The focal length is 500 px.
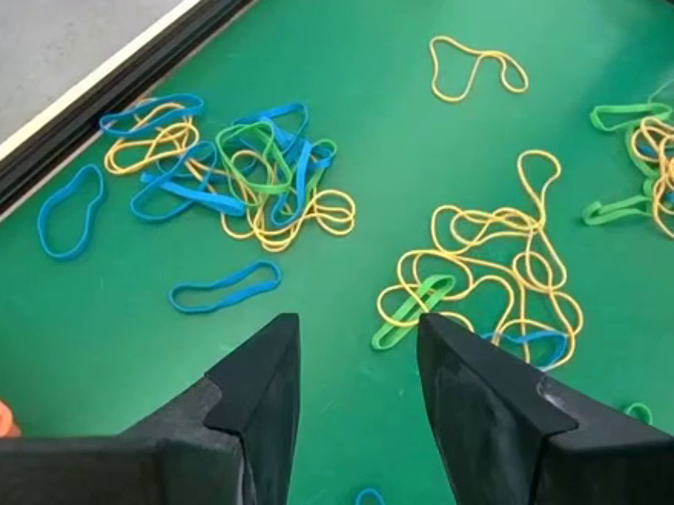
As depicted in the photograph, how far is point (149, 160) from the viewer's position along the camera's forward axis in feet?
1.20

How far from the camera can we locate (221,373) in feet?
0.25

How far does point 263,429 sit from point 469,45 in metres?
0.49

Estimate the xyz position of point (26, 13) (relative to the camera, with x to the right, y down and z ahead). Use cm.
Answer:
(-92.7, -71.5, 142.4)

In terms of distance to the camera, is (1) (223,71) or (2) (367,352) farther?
(1) (223,71)

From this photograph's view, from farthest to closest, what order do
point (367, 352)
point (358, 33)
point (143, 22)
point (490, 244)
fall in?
point (143, 22) → point (358, 33) → point (490, 244) → point (367, 352)

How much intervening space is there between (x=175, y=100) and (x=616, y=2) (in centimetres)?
47.7

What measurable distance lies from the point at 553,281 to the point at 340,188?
0.595 feet

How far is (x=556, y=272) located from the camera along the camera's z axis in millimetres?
397

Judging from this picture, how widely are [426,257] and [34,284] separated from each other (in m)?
0.28

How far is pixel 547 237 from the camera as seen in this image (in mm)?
409

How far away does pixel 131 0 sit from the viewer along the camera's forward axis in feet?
4.92

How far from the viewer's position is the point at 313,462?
0.31 metres

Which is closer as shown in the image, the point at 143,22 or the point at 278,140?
the point at 278,140

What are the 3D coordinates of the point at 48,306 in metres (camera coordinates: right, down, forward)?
(-0.193, 0.036, 0.321)

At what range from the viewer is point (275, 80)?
1.399 ft

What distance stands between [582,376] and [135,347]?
1.033 ft

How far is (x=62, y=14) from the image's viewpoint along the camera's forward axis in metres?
1.44

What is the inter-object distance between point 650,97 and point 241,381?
1.806 feet

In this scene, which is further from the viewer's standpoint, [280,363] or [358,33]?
[358,33]

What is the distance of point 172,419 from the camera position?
0.200 ft

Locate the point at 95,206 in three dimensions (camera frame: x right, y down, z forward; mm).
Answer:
(-175, -33, 350)

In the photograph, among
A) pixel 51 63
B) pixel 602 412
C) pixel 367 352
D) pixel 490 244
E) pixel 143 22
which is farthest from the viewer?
pixel 143 22
